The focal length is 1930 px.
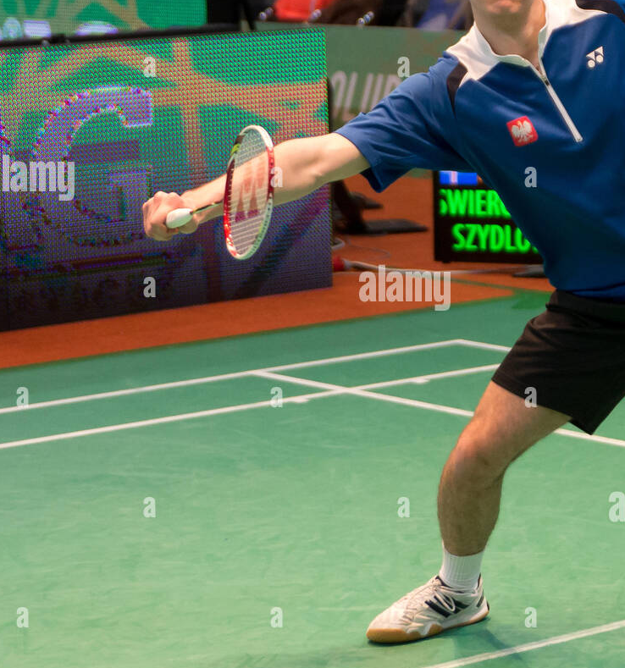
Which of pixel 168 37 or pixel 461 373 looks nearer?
pixel 461 373

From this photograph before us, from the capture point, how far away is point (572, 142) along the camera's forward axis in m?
4.47

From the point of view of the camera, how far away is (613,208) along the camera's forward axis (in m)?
4.48

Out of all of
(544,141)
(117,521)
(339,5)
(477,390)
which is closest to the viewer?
(544,141)

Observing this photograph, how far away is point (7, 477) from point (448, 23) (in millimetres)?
8673

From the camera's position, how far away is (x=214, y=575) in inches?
226

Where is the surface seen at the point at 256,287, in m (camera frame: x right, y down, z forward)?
(-0.30, -0.25, 10.48)

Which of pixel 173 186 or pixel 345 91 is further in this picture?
pixel 345 91

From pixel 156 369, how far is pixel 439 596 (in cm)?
380

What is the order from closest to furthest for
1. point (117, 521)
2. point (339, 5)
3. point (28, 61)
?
point (117, 521) < point (28, 61) < point (339, 5)

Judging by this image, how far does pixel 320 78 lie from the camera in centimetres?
1069

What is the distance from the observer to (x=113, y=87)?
9.95 metres

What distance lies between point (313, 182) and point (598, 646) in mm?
1539

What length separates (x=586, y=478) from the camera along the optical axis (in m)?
6.63

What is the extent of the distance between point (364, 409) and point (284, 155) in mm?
3574

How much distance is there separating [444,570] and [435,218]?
599cm

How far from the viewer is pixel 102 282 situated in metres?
9.99

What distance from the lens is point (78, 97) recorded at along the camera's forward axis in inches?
386

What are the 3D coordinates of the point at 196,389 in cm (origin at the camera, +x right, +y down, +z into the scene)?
(-50, 24, 829)

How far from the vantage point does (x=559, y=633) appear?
5.13 metres

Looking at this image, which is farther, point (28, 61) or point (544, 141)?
point (28, 61)

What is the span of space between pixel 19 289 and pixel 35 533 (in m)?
3.67

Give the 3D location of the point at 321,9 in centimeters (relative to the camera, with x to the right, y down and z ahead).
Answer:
(6, -232, 1377)
